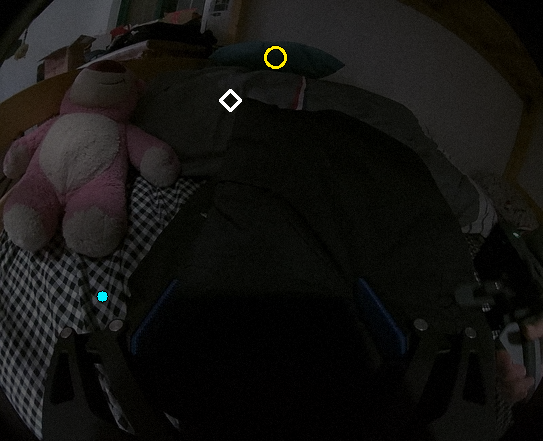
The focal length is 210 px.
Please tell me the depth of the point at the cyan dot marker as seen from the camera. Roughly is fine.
144 mm

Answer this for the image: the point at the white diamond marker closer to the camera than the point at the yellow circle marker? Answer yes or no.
yes

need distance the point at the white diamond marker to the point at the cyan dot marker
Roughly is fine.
362 mm

